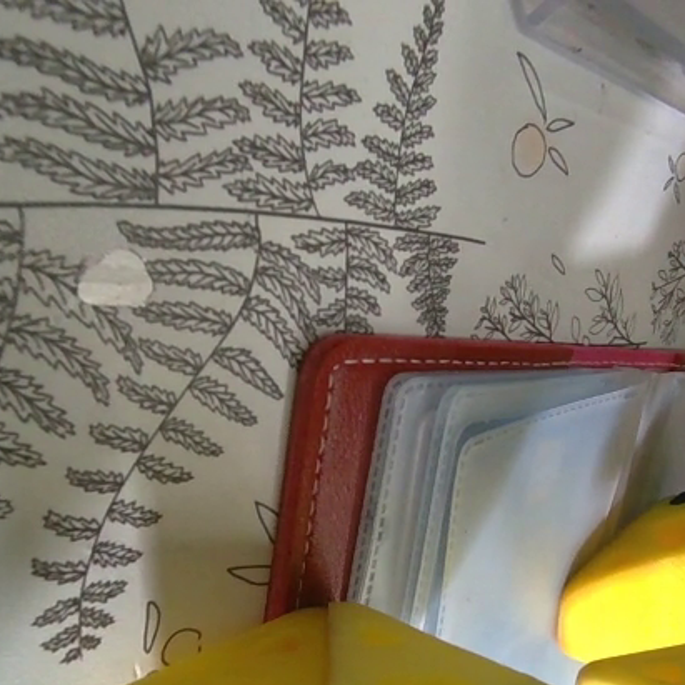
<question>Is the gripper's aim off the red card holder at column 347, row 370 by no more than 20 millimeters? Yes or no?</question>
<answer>No</answer>
